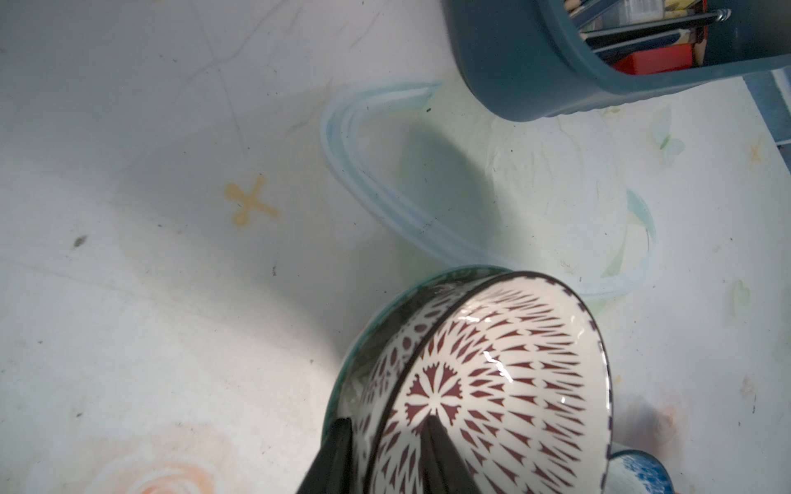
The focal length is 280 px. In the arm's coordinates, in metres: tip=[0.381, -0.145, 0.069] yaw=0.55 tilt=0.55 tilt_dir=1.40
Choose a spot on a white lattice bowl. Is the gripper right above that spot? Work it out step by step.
White lattice bowl: pixel (492, 385)
Where the gripper would land: (345, 355)
Offset right in the image ≈ 0.066 m
Offset up in the image ≈ -0.010 m
Image right, in the arm's axes = (cos(yaw), sin(yaw)) = (cos(0.55), sin(0.55)) = (0.853, 0.523)
Image up, in the arm's axes = (-sin(yaw), cos(yaw)) = (-0.523, 0.853)
Move = offset right × image right + offset up × image up = 0.066 × (0.853, 0.523) + (-0.010) × (-0.523, 0.853) = (0.062, 0.026) m
Target = tip + move = (0.381, -0.145) + (0.062, 0.026) = (0.443, -0.119) m
Length of the move = √(0.062² + 0.026²) = 0.067 m
Lined up (within 0.02 m)? 0.067 ≥ 0.02, so no
